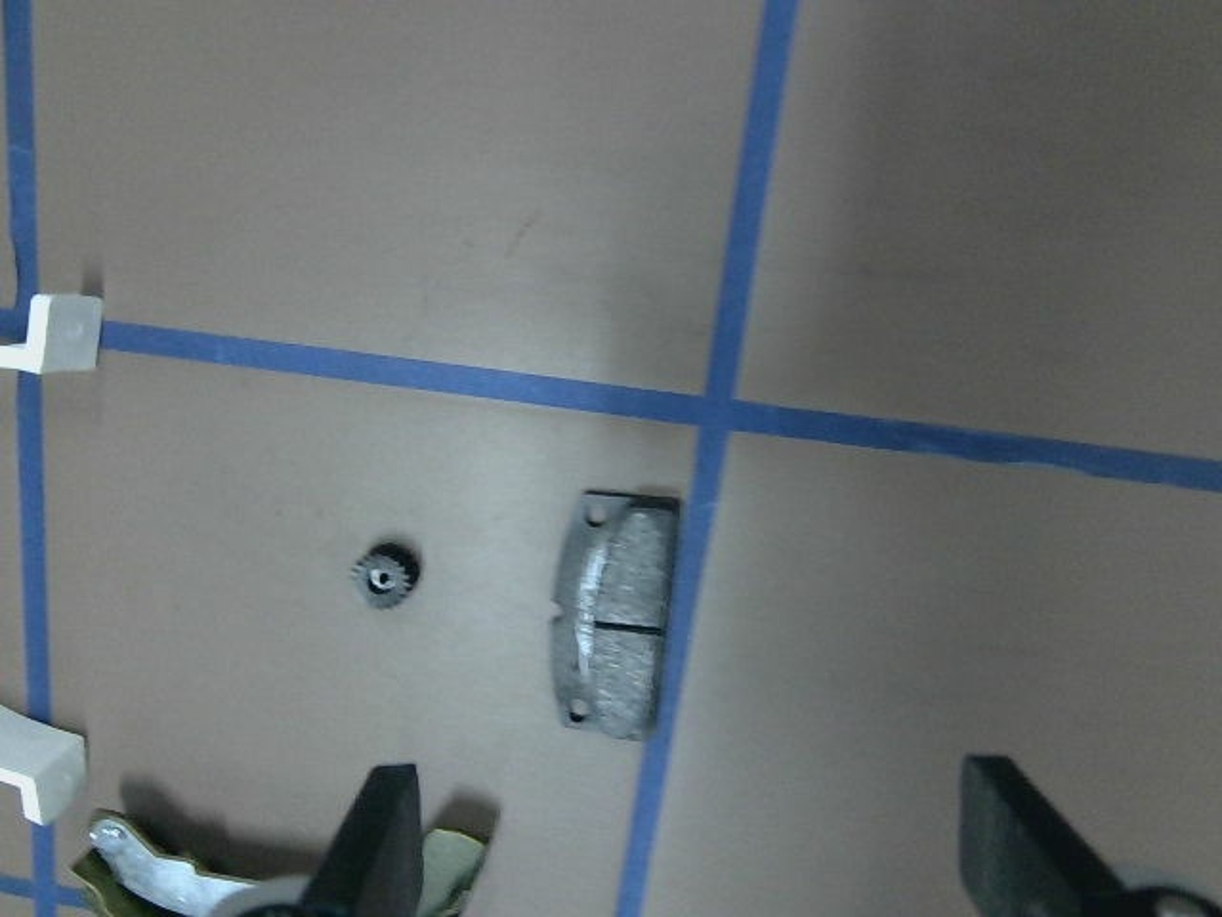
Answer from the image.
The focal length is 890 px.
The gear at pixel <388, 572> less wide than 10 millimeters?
no
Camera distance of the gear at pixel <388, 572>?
Roughly 308 millimeters from the viewpoint.
